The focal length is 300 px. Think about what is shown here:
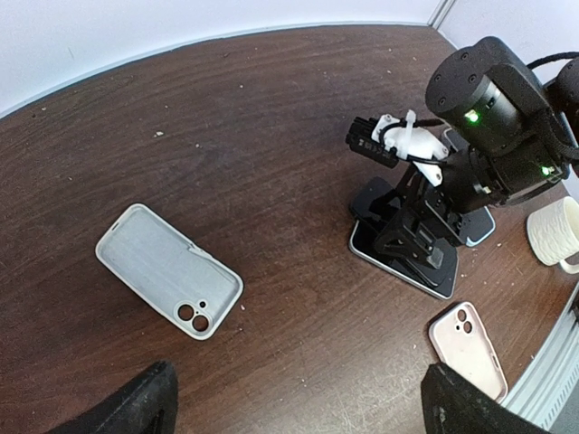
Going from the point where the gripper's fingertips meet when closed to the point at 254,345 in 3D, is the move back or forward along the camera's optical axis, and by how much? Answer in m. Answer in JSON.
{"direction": "forward", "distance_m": 0.184}

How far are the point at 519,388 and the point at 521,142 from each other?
36.1cm

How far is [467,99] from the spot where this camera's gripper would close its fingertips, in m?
0.172

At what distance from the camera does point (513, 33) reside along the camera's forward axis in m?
0.521

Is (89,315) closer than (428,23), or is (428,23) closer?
(89,315)

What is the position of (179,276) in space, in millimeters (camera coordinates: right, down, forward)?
(-117, 49, 284)

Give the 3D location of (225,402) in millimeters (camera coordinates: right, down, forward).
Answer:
(-68, 166, 249)

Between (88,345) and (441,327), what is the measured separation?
0.389 metres

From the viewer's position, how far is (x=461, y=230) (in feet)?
0.843

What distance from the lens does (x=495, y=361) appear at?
12.41 inches

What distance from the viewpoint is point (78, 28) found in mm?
303

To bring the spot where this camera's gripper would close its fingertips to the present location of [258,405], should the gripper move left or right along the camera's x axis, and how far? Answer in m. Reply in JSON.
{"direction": "left", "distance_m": 0.038}

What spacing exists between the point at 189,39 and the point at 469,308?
1.946ft

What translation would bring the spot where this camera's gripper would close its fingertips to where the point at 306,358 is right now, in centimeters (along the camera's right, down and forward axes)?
(0.7, 7.8, 19.0)

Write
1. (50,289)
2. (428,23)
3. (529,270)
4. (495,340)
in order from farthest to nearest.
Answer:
(428,23), (529,270), (495,340), (50,289)

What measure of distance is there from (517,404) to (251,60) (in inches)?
25.73

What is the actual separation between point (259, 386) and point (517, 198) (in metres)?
0.290

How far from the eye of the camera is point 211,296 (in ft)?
0.931

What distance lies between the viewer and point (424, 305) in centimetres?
33.2

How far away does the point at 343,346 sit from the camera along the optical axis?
295 millimetres

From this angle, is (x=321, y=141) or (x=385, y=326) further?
(x=321, y=141)

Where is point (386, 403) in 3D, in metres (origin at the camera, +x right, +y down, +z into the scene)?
(0.095, 0.188, 0.278)

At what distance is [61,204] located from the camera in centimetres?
28.3

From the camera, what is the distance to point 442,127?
1.528 ft

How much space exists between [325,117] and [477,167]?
245mm

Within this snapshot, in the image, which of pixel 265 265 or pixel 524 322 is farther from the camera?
pixel 524 322

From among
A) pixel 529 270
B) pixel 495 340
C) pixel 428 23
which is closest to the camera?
pixel 495 340
